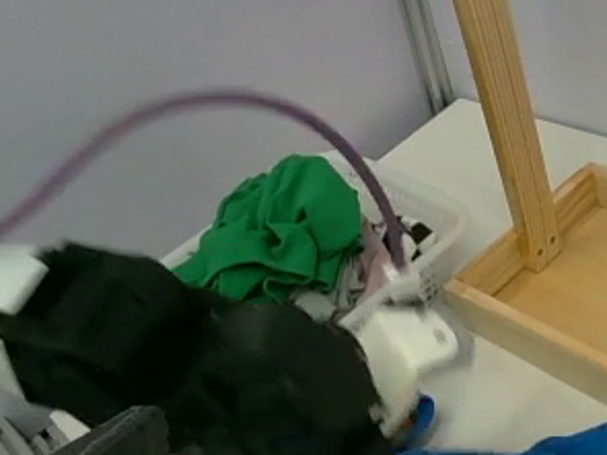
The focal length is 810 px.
<question>Depth order question: does the spot at (367, 381) come after the spot at (239, 3) going away from the camera? Reply YES or NO.</question>
<answer>NO.</answer>
<question>Which is nearest the camera out of the spot at (482, 42) and the spot at (27, 365)?</question>
<answer>The spot at (27, 365).</answer>
<question>Depth reading at the spot at (177, 381)?</question>
<answer>~40.4 cm.</answer>
<question>What depth does the camera see the spot at (317, 56) at?</question>
<answer>~107.1 cm.</answer>
